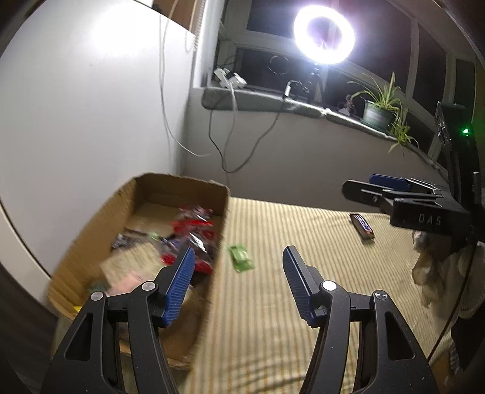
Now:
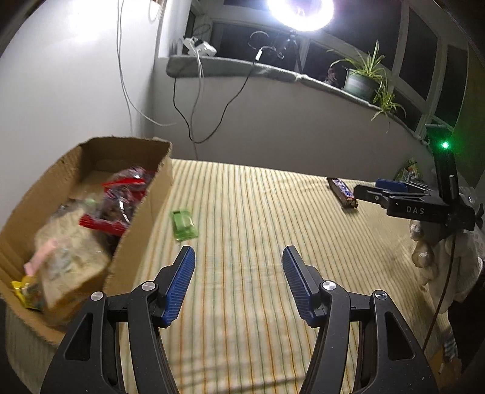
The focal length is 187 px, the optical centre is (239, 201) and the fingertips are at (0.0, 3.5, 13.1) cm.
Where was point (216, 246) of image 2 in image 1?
[268, 275]
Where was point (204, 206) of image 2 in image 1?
[255, 242]
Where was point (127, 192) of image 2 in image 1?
[201, 233]
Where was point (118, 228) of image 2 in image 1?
[203, 267]
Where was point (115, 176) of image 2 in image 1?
[182, 216]
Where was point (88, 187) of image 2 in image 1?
[145, 220]
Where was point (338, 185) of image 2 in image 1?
[358, 220]
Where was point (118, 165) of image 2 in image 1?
[172, 200]
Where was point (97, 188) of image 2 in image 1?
[155, 221]
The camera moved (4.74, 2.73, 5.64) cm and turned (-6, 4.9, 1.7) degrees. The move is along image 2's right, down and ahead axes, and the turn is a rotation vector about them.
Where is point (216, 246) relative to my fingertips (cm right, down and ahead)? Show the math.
Match in image 1: (268, 275)
Lens distortion: too large to triangulate
Depth ≈ 20.0 cm
Right of the camera = (x - centre x) × depth / focal length = (216 - 239) × 20.0 / 187 = -2.5 cm
Down from the camera = (y - centre y) × depth / focal length = (246 - 201) × 20.0 / 187 = 4.8 cm
From the fingertips = (right, down, depth) - fingertips = (-2.5, 4.8, 20.0) - (0.0, 3.5, 13.1) = (-2.5, 1.3, 6.9) cm
If I closed now, would that point be between the fingertips? no
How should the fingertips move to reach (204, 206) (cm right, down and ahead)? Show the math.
Match in image 1: (255, 242)
Lens distortion: small
Corrected for the turn = (255, 242) rotated by (6, -4.9, -1.7) degrees = (240, 221)
Shift in x = 240 - 204 = 36 px
Pixels from centre = 240 - 239 = 1 px
Depth = (focal length × move right - pixels from centre × move ahead) / shift = (187 × 4.74 - 1 × 5.64) / 36 = (886.38 - 5.64) / 36 = 880.74 / 36 = 24.5 cm
Right of the camera = (x - centre x) × depth / focal length = (204 - 239) × 24.5 / 187 = -4.6 cm
Down from the camera = (y - centre y) × depth / focal length = (206 - 201) × 24.5 / 187 = 0.7 cm
From the fingertips = (right, down, depth) - fingertips = (-4.6, 0.7, 24.5) - (0.0, 3.5, 13.1) = (-4.6, -2.8, 11.4) cm
If I closed now, would that point be between the fingertips? no
